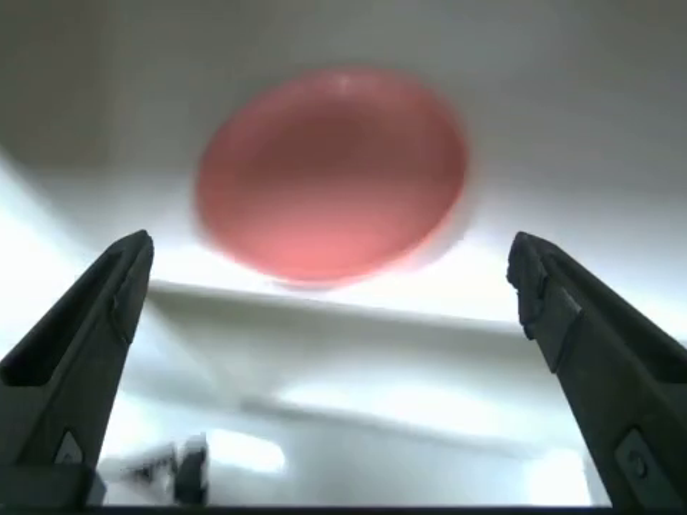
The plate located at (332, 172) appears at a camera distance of 0.280 meters.
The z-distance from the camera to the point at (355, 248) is 0.249 meters.
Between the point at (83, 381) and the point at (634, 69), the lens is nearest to the point at (83, 381).
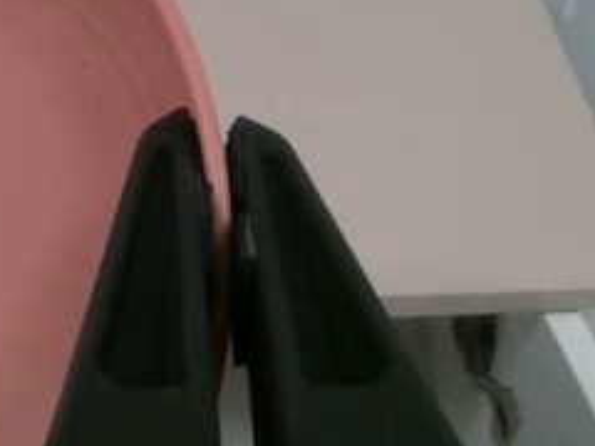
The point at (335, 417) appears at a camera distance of 0.078 meters.
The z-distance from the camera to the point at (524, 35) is 0.518 meters.
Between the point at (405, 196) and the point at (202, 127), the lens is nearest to the point at (202, 127).
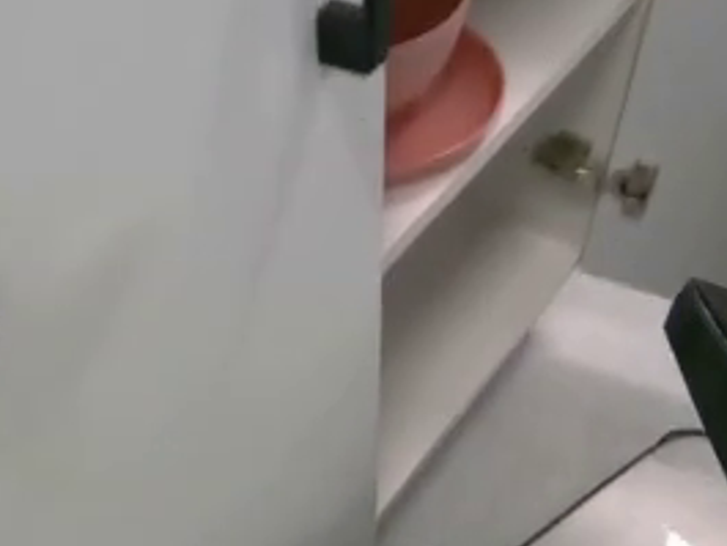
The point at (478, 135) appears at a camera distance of 0.528 meters.
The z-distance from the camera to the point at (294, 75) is 0.302 meters.
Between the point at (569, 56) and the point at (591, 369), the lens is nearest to the point at (569, 56).
